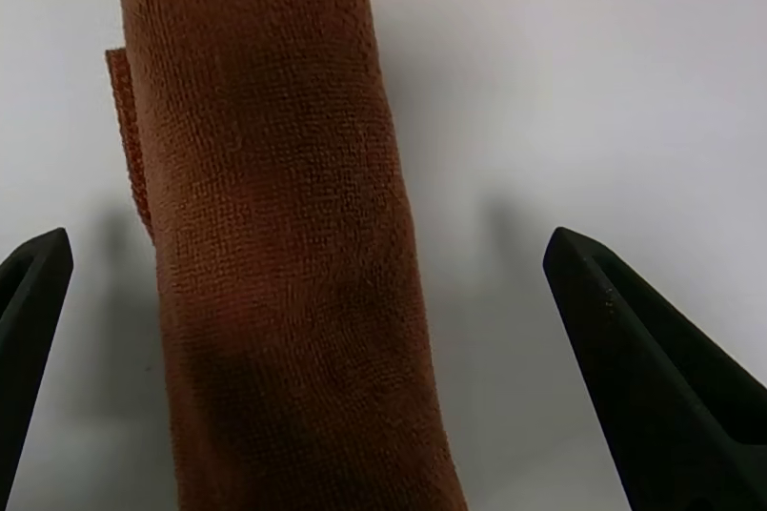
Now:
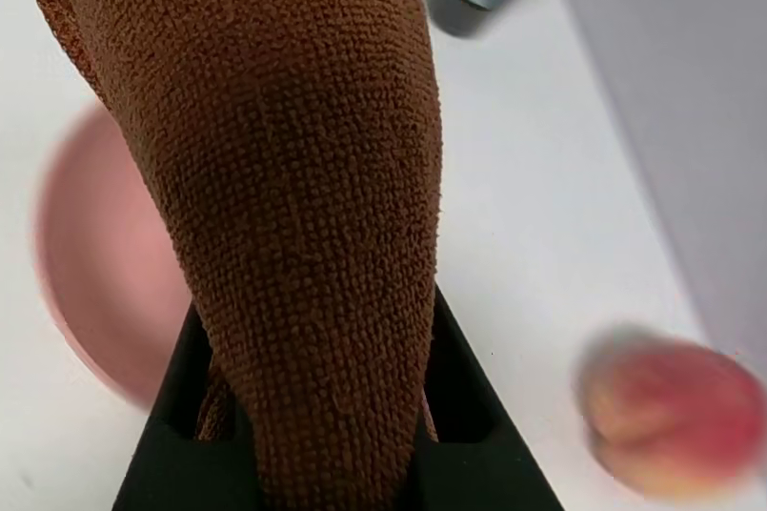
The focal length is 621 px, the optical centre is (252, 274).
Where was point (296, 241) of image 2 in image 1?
moved
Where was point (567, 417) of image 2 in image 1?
out of view
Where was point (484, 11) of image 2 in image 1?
out of view
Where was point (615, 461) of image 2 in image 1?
out of view
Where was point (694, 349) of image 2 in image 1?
out of view
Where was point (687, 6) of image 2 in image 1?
out of view
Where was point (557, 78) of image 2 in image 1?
out of view
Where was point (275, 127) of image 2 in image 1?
moved
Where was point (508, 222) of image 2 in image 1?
out of view
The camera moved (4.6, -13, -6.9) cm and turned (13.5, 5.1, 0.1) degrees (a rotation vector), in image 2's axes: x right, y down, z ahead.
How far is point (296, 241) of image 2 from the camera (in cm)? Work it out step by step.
Same point in image 1: it moved, so can't triangulate
Depth ≈ 6.9 cm
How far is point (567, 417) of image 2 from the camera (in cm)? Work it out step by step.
Same point in image 1: out of view, so can't triangulate
Depth ≈ 33.3 cm
